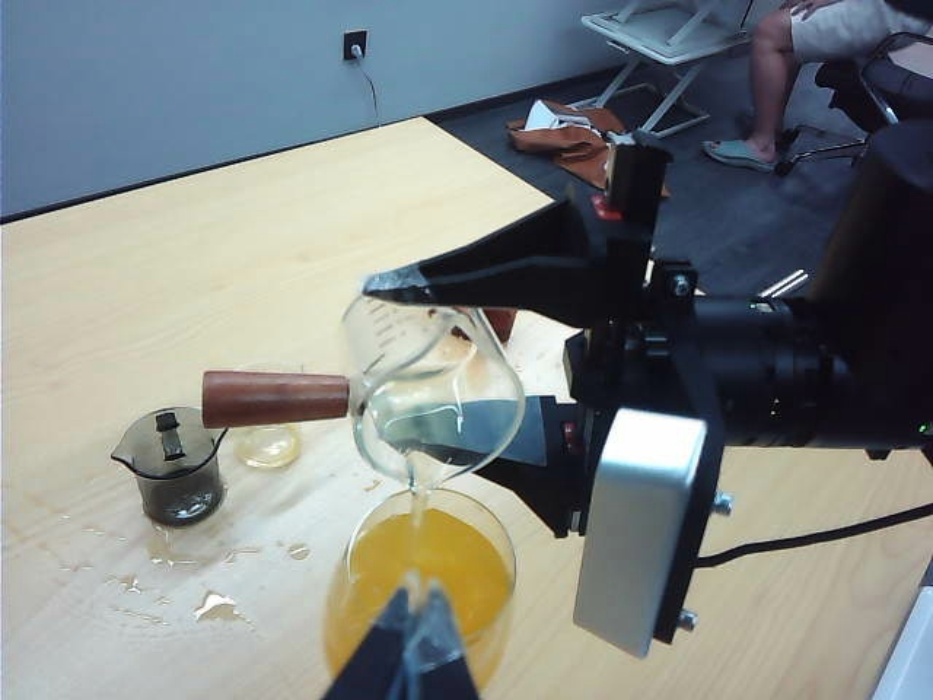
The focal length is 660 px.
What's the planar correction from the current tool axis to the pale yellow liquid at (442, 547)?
In the gripper's frame, pointing the fingers straight at the pale yellow liquid at (442, 547) calls for a shift of 0.3 in left and 4.9 in down.
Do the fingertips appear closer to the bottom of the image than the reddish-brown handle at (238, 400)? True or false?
True.
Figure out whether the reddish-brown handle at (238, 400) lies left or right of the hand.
To line up with the reddish-brown handle at (238, 400), the gripper must shift left.
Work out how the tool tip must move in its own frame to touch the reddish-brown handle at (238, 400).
Measured from the fingertips in the tool frame, the reddish-brown handle at (238, 400) lies 2.7 in left, 1.5 in down and 4.4 in forward.
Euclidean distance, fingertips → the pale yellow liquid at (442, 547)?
The gap from the gripper tips to the pale yellow liquid at (442, 547) is around 7.3 in.
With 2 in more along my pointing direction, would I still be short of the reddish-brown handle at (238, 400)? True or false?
True.
